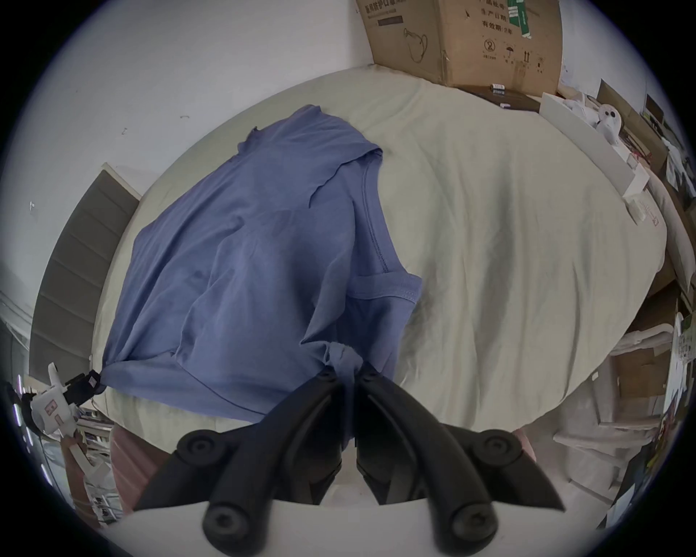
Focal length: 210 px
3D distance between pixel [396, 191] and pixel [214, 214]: 255 mm.
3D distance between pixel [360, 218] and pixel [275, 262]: 88 mm.
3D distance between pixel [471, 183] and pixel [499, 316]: 144 mm.
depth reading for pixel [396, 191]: 200 mm.
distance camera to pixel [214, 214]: 255 mm.
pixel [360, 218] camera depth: 191 mm.
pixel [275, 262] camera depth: 171 mm.
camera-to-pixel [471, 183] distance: 182 mm.
